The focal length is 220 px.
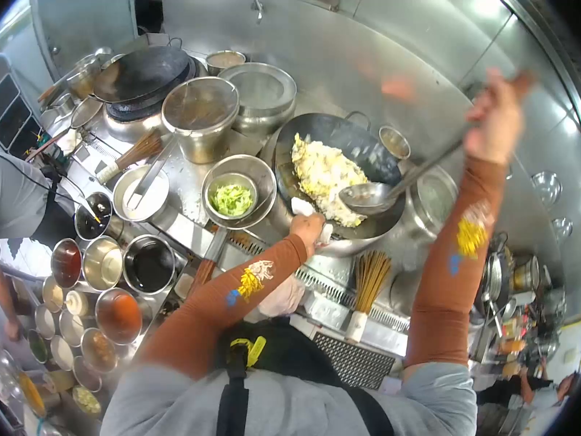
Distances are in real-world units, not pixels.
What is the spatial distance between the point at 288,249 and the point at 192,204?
43.5 cm

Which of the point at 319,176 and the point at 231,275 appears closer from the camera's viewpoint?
the point at 231,275

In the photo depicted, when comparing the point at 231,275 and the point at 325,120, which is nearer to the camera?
the point at 231,275

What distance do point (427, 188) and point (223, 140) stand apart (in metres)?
0.856

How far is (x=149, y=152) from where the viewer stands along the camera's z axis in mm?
658

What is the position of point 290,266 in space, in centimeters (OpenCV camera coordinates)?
(0.1, 8.8, 39.6)

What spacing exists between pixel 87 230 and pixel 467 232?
94.5 cm

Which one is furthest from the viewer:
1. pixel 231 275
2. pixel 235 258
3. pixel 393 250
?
pixel 393 250

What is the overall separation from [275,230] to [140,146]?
0.583 metres

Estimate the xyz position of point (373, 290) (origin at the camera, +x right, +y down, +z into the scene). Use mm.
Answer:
(276, 237, 665)

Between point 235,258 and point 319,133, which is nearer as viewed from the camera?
point 235,258

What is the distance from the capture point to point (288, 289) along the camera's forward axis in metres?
0.618

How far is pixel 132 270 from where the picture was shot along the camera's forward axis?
1.603 feet

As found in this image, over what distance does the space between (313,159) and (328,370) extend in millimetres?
567

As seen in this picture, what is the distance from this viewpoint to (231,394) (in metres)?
0.173

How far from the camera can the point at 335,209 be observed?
0.640 m

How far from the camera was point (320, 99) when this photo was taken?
1005mm

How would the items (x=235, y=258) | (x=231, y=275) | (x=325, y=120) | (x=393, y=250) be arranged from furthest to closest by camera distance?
(x=393, y=250)
(x=325, y=120)
(x=235, y=258)
(x=231, y=275)

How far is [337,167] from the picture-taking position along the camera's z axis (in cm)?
66.1

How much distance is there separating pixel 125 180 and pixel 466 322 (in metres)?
0.878

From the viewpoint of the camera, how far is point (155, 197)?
560 millimetres

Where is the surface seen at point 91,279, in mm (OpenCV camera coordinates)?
(-591, 185, 442)

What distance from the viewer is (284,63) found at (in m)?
0.968
